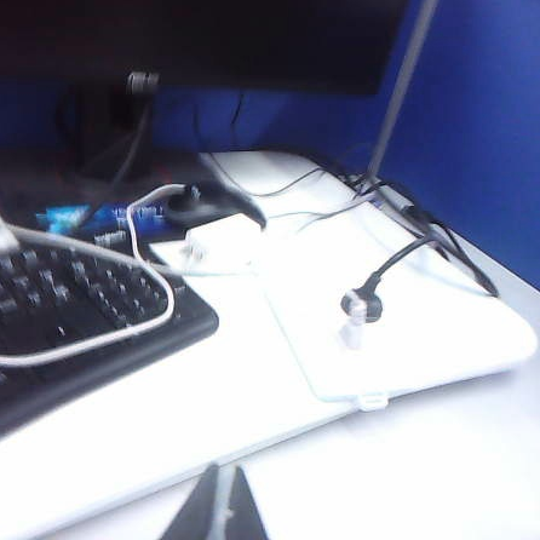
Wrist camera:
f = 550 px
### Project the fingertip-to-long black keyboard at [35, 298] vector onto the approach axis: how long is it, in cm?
About 26.2 centimetres.

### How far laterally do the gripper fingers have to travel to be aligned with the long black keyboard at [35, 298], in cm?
16.7 centimetres left.

